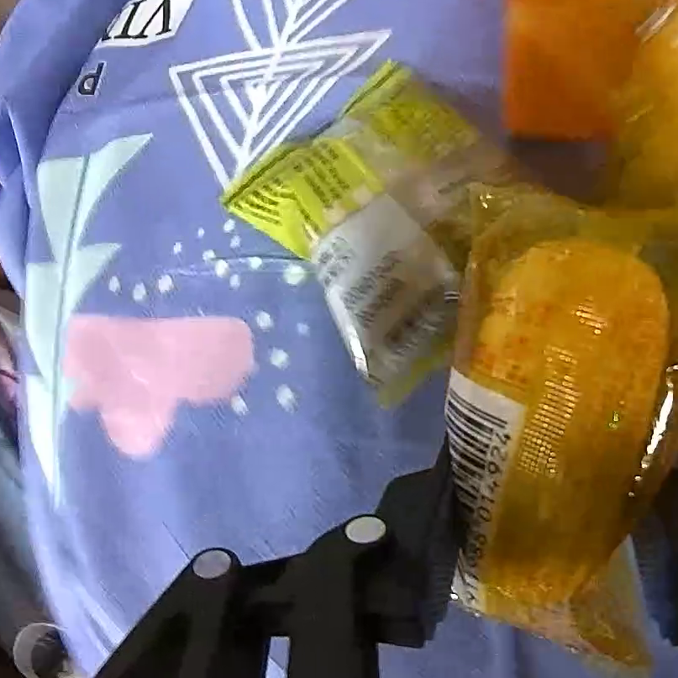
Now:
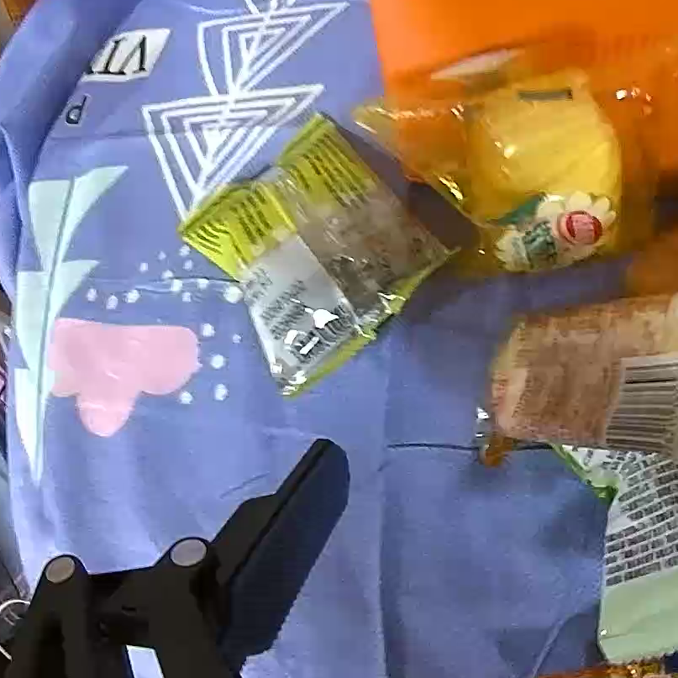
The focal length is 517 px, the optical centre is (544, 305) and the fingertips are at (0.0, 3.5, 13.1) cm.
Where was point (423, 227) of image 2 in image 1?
[543, 184]
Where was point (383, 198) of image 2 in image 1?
[487, 152]
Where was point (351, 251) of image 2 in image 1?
[459, 212]
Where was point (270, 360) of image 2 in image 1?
[355, 354]
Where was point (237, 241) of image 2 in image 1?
[305, 205]
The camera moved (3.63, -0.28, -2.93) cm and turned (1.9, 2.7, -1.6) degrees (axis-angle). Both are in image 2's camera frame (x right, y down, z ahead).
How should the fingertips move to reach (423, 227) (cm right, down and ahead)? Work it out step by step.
In image 1: (543, 184)
Lens distortion: small
Without the rotation = (543, 184) rotated by (-1.9, -2.7, 1.6) degrees = (522, 202)
Disparity in x = 522 - 423 = 99 px
Pixels from centre = 522 - 544 = -22 px
Depth = (focal length * move right - pixels from centre * move ahead) / disparity = (517 * 3.63 - (-22) * (-2.93)) / 99 = (1876.71 - 64.46) / 99 = 1812.25 / 99 = 18.3 cm
Right of the camera = (x - centre x) * depth / focal length = (423 - 544) * 18.3 / 517 = -4.3 cm
Down from the camera = (y - centre y) * depth / focal length = (227 - 305) * 18.3 / 517 = -2.8 cm
Offset = (right, down, depth) - fingertips = (-4.3, -2.8, 18.3) - (0.0, 3.5, 13.1) = (-4.3, -6.3, 5.2) cm
If I closed now, would that point be between the fingertips? no
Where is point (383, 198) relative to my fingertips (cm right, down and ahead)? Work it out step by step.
In image 1: (487, 152)
Lens distortion: too large to triangulate
Depth ~ 18.3 cm
Right of the camera ~ -6.0 cm
Down from the camera ~ -4.0 cm
Offset = (right, down, depth) - fingertips = (-6.0, -4.0, 18.3) - (0.0, 3.5, 13.1) = (-6.0, -7.5, 5.2) cm
If I closed now, would that point be between the fingertips? no
